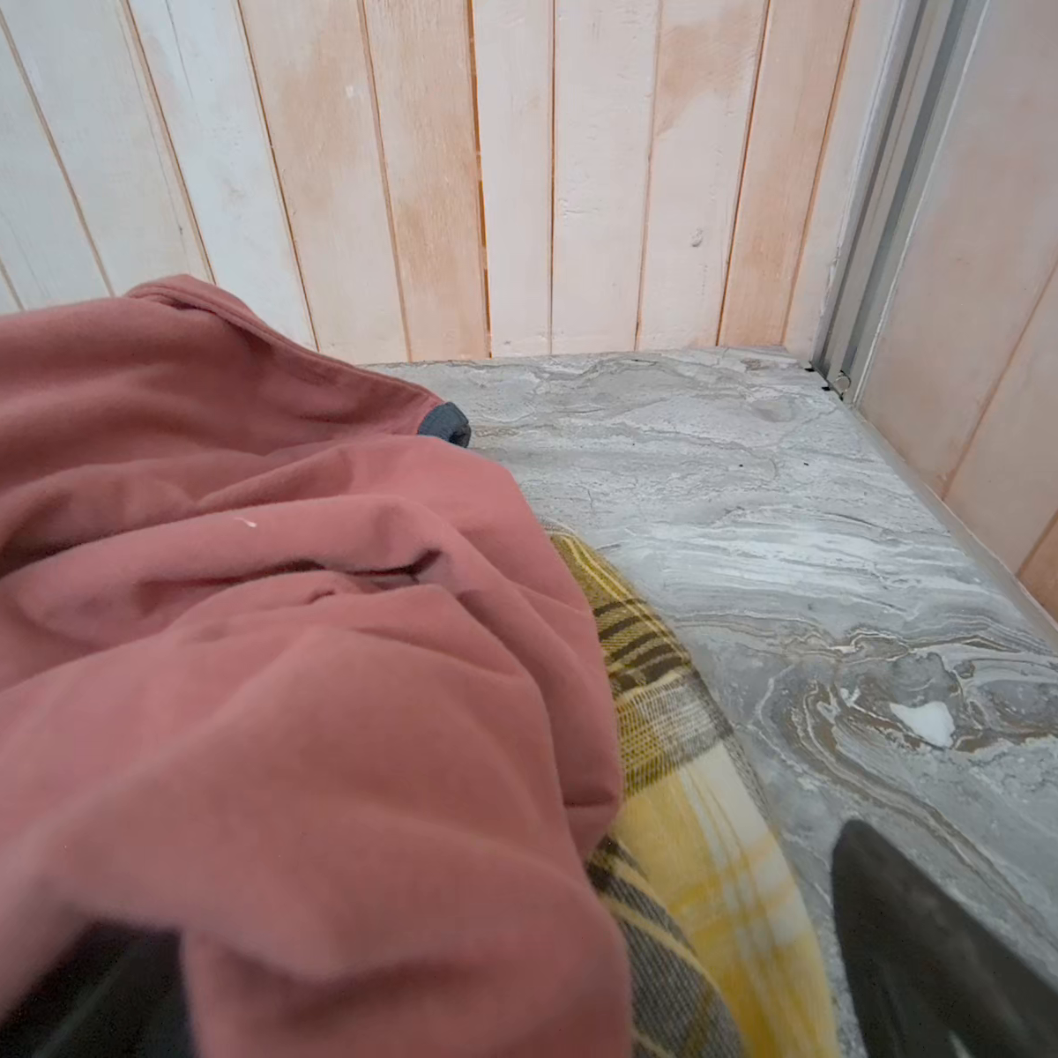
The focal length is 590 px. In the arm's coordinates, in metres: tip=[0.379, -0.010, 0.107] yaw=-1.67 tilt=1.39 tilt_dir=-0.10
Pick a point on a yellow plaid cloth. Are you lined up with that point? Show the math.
Yellow plaid cloth: pixel (690, 872)
Spot straight below the gripper: (548, 1045)
Offset right in the picture: about 0.036 m
Offset up in the picture: about 0.023 m
Picture right, in the arm's axes = (cos(yaw), sin(yaw)) = (cos(-1.67), sin(-1.67)) = (-0.099, -0.995)
Picture up, in the arm's axes = (-sin(yaw), cos(yaw)) = (0.995, -0.099)
Move = offset right * picture right + offset up * picture up = 0.036 * (-0.099, -0.995) + 0.023 * (0.995, -0.099) = (0.019, -0.038) m
New position = tip + move = (0.379, -0.010) + (0.019, -0.038) = (0.398, -0.048) m
Distance to move = sqrt(0.019^2 + (-0.038)^2) = 0.042 m
Lined up (within 0.02 m)? 0.042 >= 0.02, so no
